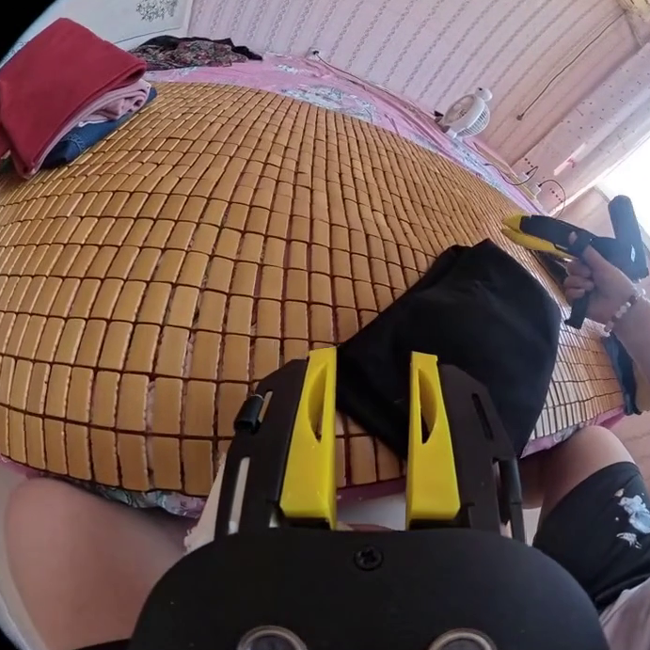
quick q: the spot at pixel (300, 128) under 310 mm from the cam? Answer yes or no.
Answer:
no
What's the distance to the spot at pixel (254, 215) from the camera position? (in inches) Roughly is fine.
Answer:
11 in
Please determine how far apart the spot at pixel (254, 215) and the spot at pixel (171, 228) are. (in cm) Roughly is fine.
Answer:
9 cm
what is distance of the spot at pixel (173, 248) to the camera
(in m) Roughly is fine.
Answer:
0.22 m
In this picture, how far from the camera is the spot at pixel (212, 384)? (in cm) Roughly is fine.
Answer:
17 cm
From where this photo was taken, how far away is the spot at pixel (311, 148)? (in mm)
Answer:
402 mm
